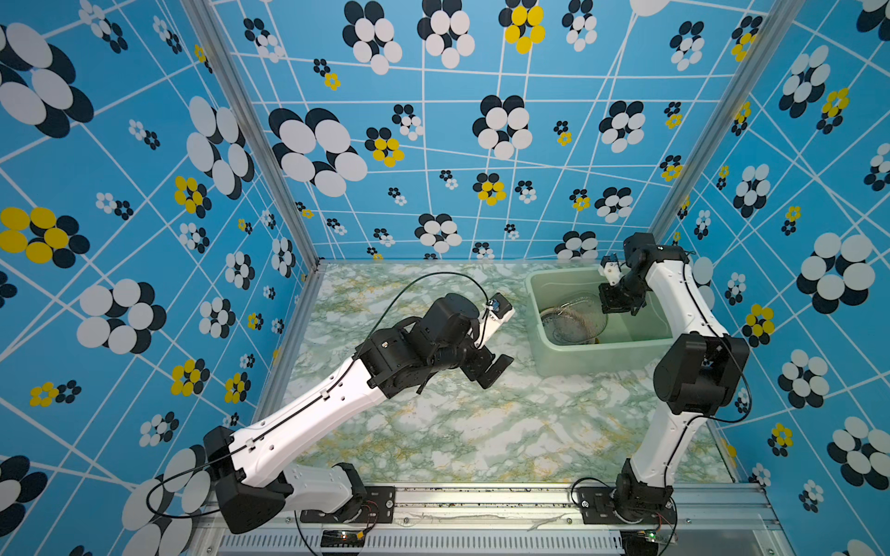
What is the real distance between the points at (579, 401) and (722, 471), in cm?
34.0
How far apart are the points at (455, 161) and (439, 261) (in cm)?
39.2
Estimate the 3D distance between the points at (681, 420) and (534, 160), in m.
0.741
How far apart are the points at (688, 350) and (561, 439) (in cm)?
44.8
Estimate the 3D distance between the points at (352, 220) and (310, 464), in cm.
72.3
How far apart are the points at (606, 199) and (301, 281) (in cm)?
106.3
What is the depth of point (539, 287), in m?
0.972
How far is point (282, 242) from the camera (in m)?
1.073
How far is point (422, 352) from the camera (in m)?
0.480
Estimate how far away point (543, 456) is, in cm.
82.1
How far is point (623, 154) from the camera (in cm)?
95.7
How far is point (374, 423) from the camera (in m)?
0.874
